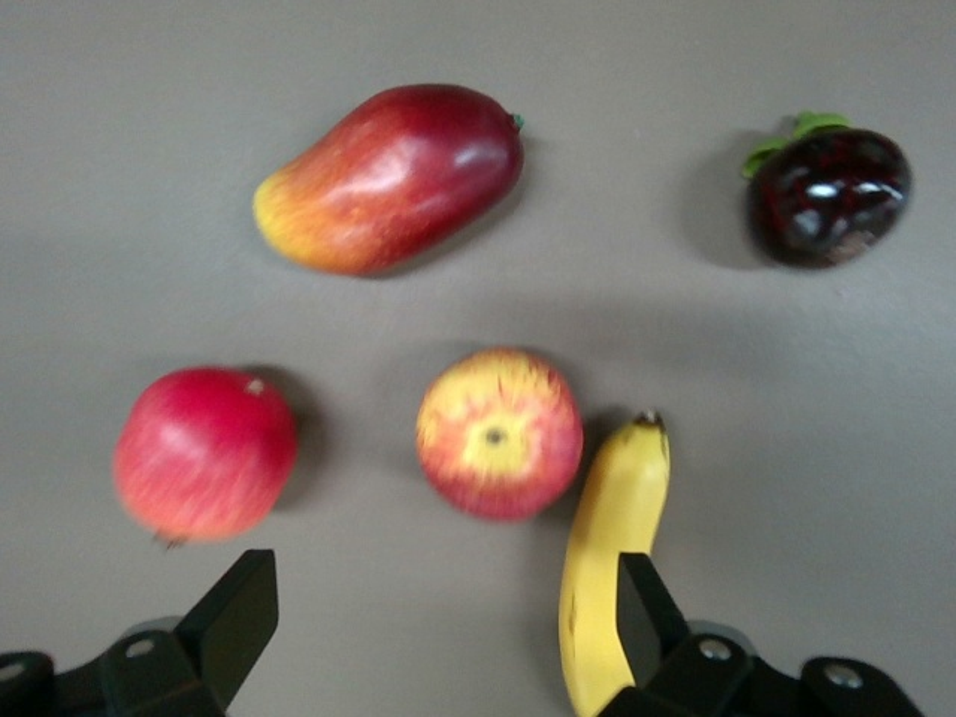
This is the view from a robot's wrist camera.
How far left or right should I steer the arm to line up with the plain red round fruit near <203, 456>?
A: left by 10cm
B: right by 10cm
A: left by 10cm
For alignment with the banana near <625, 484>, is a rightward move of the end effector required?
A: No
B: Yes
B: Yes
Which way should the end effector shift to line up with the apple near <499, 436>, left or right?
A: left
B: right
B: right
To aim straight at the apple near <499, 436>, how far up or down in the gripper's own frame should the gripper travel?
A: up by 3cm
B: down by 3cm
A: up by 3cm
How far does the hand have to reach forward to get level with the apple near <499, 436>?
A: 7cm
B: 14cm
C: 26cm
A: 7cm
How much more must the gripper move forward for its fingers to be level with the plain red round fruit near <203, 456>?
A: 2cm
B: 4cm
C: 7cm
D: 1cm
C: 7cm
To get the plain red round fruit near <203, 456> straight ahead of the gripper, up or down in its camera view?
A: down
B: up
B: up
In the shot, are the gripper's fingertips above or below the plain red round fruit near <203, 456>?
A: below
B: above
A: below
